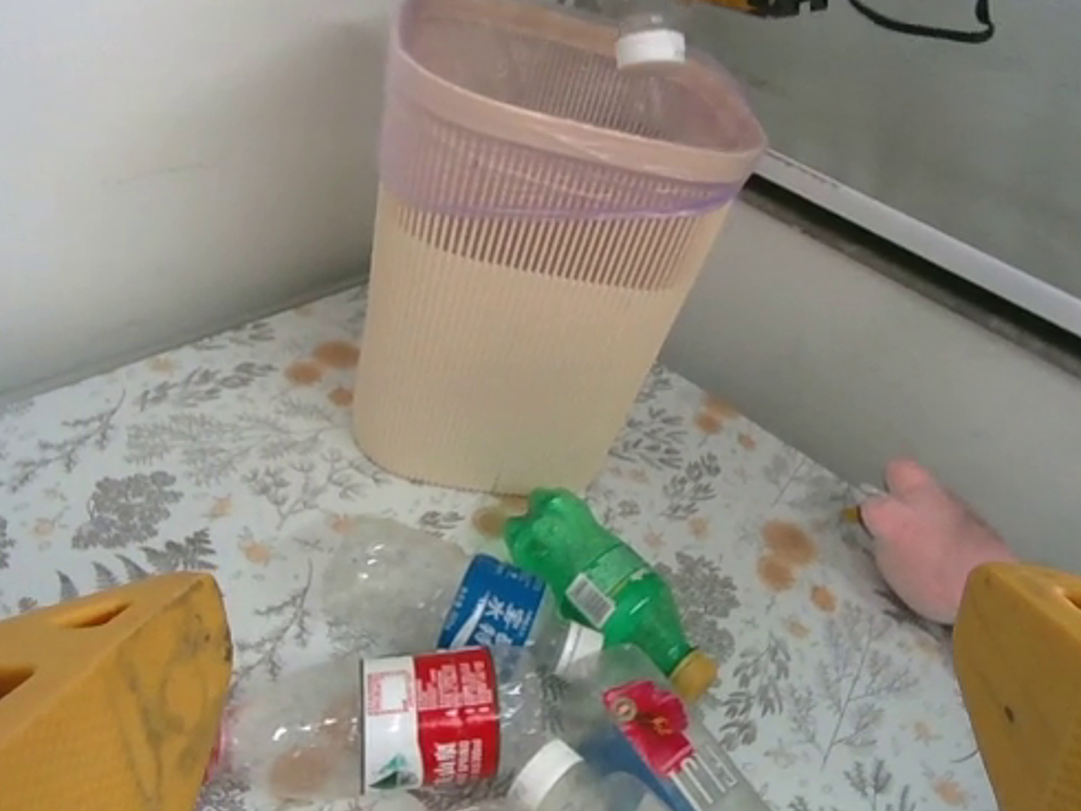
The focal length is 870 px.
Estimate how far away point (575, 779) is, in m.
0.425
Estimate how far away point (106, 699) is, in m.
0.073
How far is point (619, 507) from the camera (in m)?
0.670
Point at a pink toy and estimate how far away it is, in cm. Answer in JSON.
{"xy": [936, 536], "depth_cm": 63.2}
